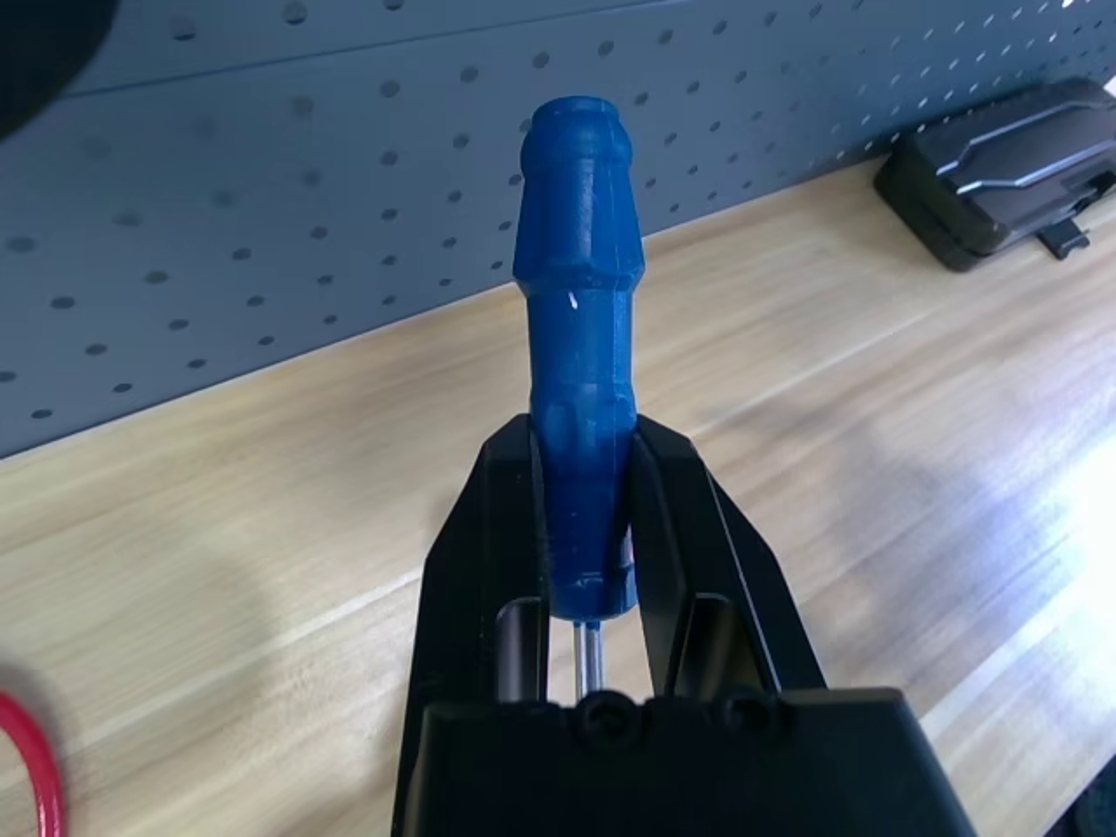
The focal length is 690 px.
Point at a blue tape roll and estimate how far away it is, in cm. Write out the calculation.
Pixel: (579, 248)
Endpoints: (568, 618), (584, 98)
Span in the image = sqrt((584 - 568)**2 + (618 - 98)**2) = 520 px
True span ~ 9.4 cm
Depth = focal length * true span / span in the image = 690 * 9.4 / 520 = 12.5 cm
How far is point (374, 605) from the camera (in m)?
0.241
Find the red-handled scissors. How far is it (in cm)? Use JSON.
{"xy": [53, 785], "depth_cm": 19.9}
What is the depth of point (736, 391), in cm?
31.7
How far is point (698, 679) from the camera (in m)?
0.092
